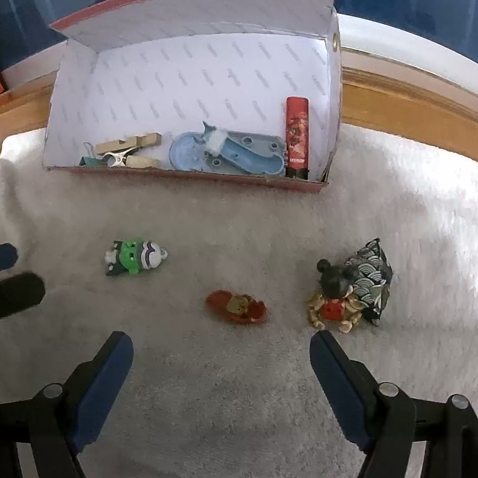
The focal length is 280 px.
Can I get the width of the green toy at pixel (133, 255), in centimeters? 2.5 cm.
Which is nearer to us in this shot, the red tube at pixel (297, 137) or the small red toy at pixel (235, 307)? The small red toy.
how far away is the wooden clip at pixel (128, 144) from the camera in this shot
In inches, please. 9.6 in.
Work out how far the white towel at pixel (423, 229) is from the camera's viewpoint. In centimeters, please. 18.6 cm.
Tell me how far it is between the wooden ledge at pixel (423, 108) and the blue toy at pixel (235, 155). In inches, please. 7.9 in.
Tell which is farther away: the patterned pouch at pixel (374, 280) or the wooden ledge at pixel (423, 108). The wooden ledge.
